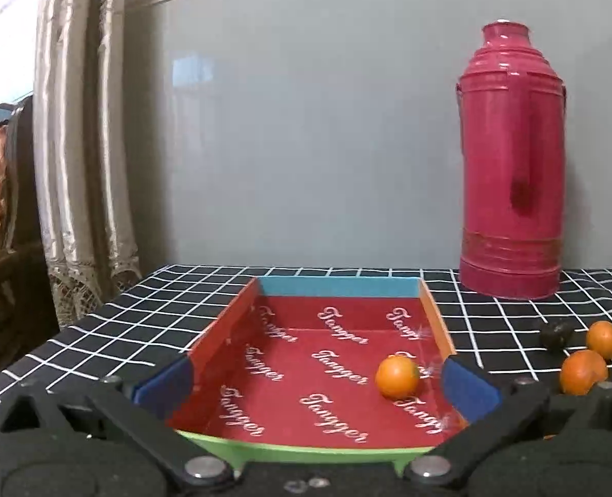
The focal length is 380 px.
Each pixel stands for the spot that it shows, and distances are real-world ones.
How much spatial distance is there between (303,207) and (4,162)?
641 millimetres

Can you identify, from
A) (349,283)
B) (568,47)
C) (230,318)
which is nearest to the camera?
(230,318)

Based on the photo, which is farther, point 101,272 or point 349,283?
point 101,272

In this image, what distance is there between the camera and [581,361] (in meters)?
0.221

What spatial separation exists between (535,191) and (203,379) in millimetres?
399

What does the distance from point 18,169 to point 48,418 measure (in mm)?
781

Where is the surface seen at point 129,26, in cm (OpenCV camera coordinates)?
(-36.5, -45.9, 63.0)

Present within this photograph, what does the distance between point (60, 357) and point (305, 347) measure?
0.856ft

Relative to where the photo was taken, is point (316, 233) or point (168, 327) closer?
point (168, 327)

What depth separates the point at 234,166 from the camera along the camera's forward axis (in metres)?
0.639

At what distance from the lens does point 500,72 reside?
0.365 metres

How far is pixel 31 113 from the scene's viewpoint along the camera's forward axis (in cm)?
60.7

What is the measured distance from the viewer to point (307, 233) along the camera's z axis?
0.631m

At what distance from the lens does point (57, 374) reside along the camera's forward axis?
300 millimetres

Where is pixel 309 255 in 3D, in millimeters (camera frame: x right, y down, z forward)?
(6, 12, 638)

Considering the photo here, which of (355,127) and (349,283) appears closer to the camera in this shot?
(349,283)

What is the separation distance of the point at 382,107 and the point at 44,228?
61.3 centimetres

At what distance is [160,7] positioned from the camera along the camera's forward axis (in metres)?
0.608

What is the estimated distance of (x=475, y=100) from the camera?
0.411 meters

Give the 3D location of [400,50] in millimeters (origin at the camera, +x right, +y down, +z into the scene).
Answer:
(144, -313, 531)

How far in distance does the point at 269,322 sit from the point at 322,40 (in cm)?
45.3

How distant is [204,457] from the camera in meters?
0.062

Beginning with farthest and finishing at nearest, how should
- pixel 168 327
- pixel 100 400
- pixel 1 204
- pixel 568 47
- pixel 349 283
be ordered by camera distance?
1. pixel 1 204
2. pixel 568 47
3. pixel 168 327
4. pixel 349 283
5. pixel 100 400
